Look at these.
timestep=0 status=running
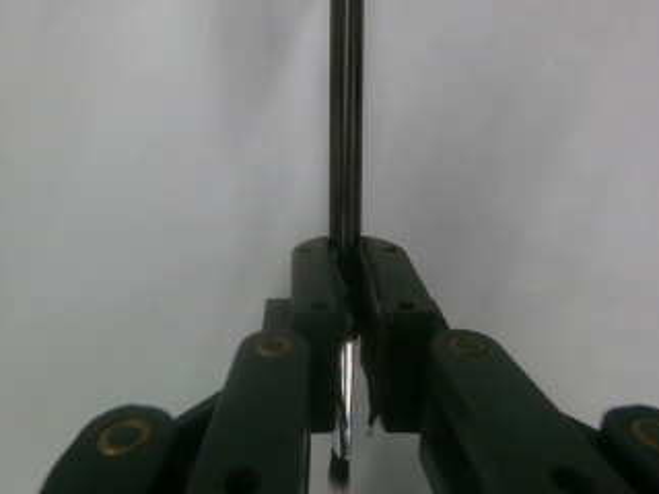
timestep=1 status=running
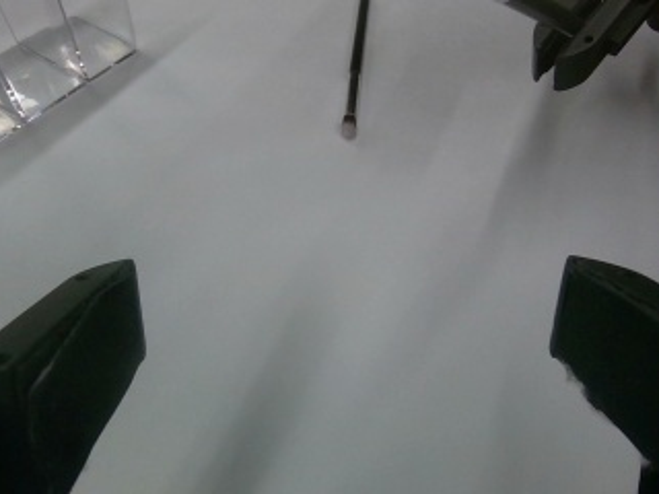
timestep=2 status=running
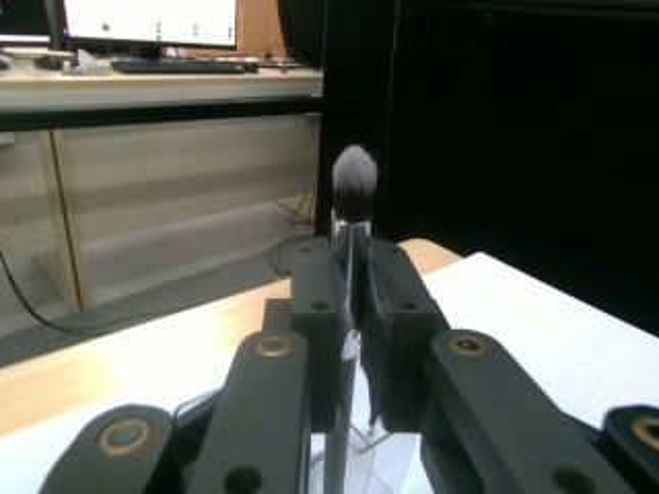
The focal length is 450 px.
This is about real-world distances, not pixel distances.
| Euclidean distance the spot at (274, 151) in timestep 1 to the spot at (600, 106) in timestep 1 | 217 mm |
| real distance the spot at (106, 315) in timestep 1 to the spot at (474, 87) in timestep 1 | 276 mm |
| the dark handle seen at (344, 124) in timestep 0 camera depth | 98 mm |
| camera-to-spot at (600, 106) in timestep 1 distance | 298 mm |
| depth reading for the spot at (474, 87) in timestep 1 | 290 mm |
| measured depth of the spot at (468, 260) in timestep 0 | 136 mm |
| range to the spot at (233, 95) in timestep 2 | 1401 mm |
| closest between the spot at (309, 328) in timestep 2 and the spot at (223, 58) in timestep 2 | the spot at (309, 328) in timestep 2 |
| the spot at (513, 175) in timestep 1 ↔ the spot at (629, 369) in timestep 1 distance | 191 mm |
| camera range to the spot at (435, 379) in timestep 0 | 69 mm |
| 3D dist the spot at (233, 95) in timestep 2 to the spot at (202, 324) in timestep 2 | 1112 mm |
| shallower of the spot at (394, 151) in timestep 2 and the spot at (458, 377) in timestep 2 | the spot at (458, 377) in timestep 2 |
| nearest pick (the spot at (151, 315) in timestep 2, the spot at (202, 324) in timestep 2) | the spot at (202, 324) in timestep 2 |
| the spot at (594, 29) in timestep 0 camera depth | 145 mm |
